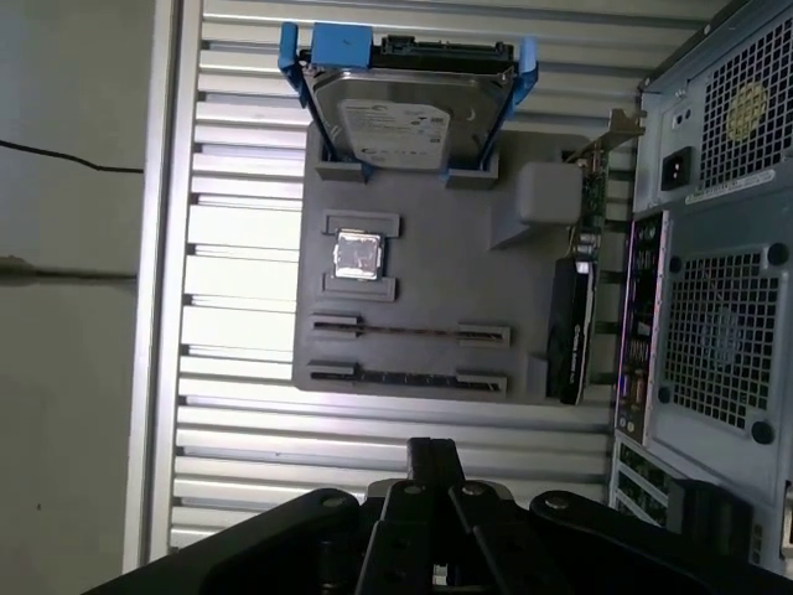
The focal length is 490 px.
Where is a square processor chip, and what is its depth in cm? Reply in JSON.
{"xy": [359, 248], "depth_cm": 35.9}
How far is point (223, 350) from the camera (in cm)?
38.0
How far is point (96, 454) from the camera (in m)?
1.171
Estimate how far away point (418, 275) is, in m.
0.369
